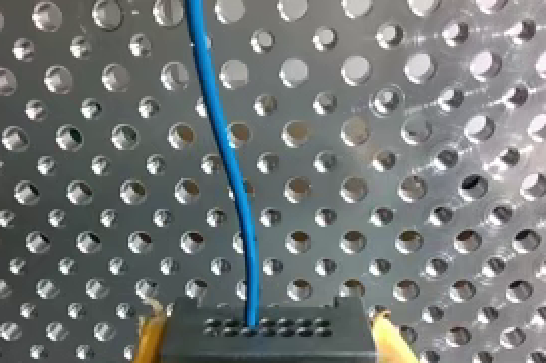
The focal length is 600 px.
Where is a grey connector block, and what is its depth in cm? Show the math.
Location: (298, 359)
Edge pixels: (161, 350), (376, 350)
Apparent size = 376 - 161 = 215 px
True size ≈ 4.1 cm
Depth = focal length × true size / apparent size = 600 × 4.1 / 215 = 11.4 cm
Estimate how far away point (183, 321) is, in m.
0.124
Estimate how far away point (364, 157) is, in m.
0.208
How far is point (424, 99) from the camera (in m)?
0.199
